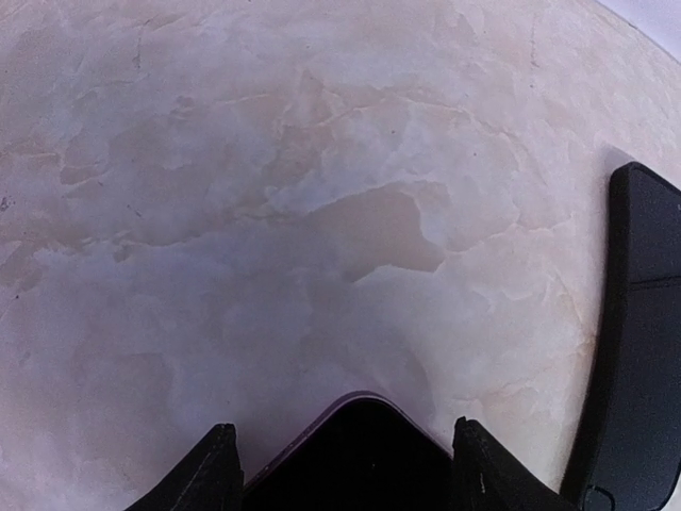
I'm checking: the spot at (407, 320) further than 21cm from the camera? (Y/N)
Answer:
N
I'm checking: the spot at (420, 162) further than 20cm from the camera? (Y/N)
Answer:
N
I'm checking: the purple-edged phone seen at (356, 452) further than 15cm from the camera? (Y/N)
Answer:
N
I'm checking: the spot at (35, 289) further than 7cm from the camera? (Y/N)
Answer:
Y
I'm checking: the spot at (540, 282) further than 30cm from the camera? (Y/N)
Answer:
N
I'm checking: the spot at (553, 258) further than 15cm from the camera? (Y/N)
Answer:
N
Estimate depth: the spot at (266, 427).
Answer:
9.9cm
